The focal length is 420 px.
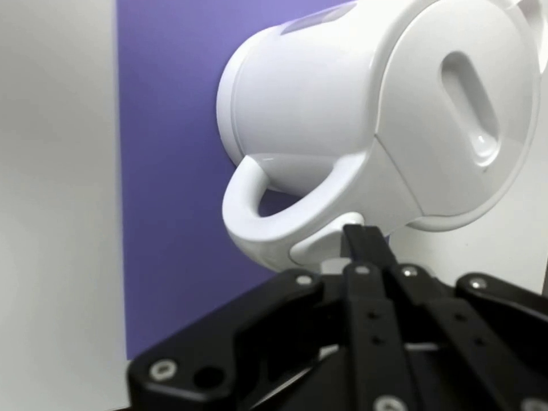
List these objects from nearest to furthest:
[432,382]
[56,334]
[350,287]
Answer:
[432,382]
[350,287]
[56,334]

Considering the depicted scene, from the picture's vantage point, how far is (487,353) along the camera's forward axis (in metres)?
0.084

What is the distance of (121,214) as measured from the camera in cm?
31.1

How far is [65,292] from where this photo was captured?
30.6 centimetres

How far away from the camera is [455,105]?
0.633 ft

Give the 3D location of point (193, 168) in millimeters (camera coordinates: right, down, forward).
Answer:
(-63, -29, 328)

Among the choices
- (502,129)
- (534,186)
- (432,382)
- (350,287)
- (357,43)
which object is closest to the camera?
(432,382)

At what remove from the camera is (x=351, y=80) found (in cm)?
18.0

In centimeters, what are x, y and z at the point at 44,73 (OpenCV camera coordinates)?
(-14.8, -8.5, 27.5)

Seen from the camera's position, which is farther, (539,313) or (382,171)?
(382,171)

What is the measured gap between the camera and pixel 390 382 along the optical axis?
74 mm

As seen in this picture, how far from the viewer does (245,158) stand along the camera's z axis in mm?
302

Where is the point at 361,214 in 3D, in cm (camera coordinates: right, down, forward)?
(4.0, 0.4, 19.0)

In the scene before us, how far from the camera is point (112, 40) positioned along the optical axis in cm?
28.8

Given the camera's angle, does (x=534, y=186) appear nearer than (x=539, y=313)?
No

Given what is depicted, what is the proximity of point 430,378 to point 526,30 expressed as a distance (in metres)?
0.196

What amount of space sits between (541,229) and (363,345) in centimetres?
56.4

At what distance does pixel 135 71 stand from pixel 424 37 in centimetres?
20.3

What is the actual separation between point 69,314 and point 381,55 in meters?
0.276

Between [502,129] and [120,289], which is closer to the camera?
[502,129]

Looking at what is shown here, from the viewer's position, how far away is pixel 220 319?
102mm

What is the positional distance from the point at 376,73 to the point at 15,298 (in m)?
0.276

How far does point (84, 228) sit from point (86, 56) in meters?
0.117
